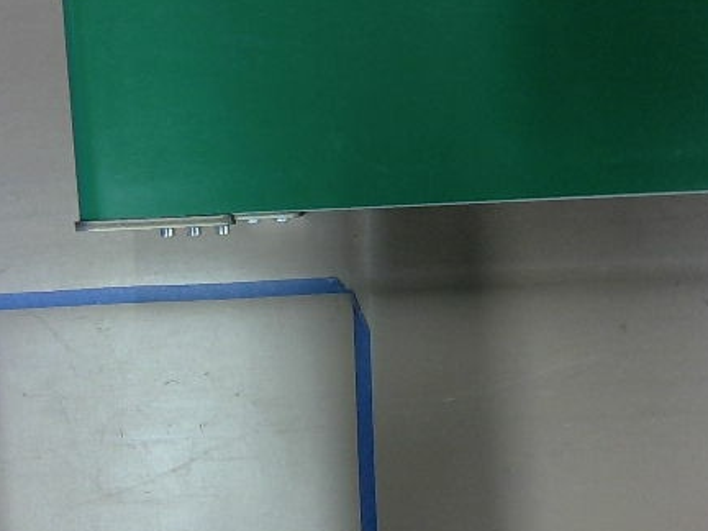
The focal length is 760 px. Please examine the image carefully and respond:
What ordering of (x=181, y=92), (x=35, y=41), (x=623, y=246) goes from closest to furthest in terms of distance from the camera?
1. (x=181, y=92)
2. (x=35, y=41)
3. (x=623, y=246)

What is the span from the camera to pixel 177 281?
0.455 m

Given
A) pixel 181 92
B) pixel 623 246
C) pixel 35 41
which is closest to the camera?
pixel 181 92

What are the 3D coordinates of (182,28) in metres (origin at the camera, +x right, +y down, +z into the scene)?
(-0.085, -0.118, 0.380)

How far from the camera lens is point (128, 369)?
45.7 centimetres

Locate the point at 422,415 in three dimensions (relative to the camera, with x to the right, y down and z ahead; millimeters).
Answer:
(42, 93, 470)

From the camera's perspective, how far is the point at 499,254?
0.467 meters

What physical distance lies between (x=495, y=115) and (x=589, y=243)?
4.85 inches

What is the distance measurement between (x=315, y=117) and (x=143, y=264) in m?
0.147

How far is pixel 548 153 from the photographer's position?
0.393 meters

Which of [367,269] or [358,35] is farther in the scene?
[367,269]

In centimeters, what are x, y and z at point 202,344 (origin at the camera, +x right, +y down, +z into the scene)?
(-9.3, 4.9, 45.9)

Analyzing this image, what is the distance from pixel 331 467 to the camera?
469 millimetres

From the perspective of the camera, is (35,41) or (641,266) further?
(641,266)

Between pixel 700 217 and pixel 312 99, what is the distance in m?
0.253

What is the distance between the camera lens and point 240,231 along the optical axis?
45.6 centimetres

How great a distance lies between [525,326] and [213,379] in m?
0.194

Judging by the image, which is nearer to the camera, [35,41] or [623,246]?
[35,41]

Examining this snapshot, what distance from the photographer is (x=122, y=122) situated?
1.248ft

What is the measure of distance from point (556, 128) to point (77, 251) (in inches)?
11.05

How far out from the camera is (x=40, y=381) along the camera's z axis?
45.4cm

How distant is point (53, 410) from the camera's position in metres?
0.455

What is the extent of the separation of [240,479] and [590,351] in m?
0.231
